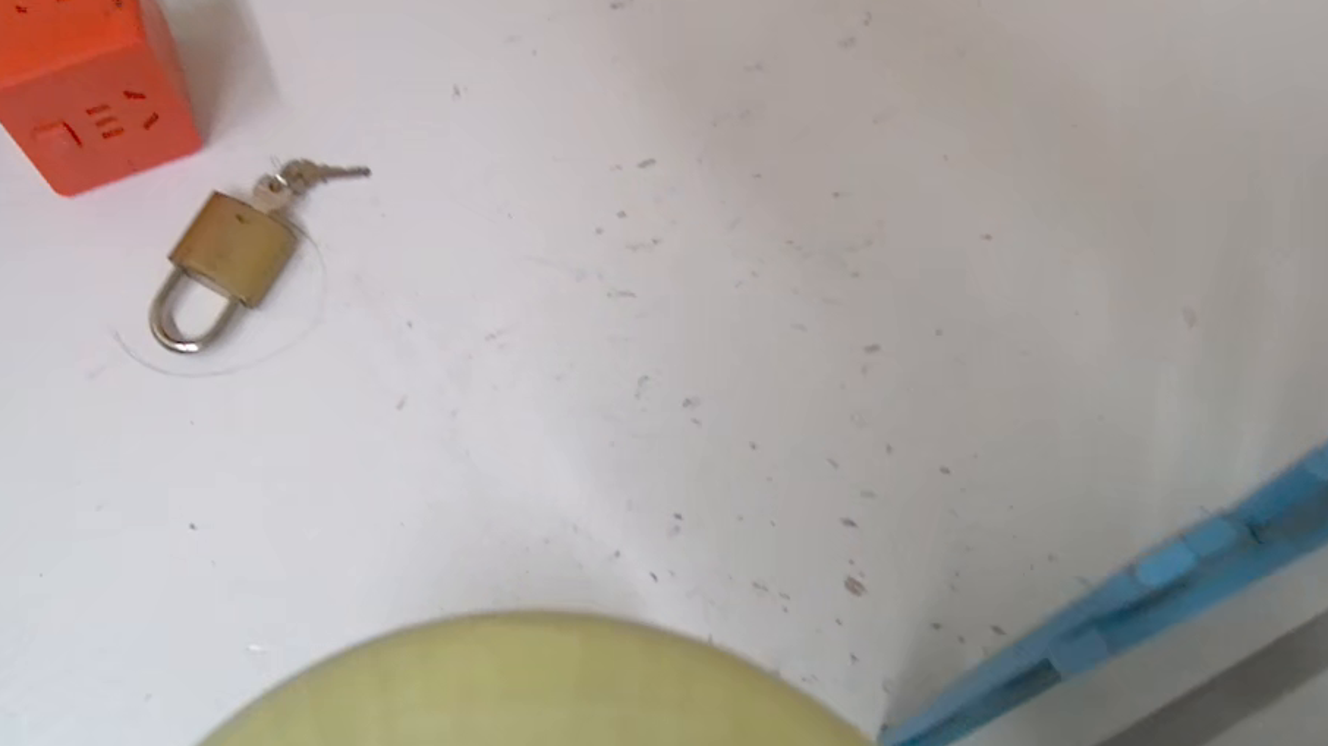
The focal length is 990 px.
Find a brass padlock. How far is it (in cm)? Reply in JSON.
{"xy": [238, 241], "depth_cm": 36.3}
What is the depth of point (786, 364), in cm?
35.4
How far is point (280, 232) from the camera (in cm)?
36.4
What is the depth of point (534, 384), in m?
0.353
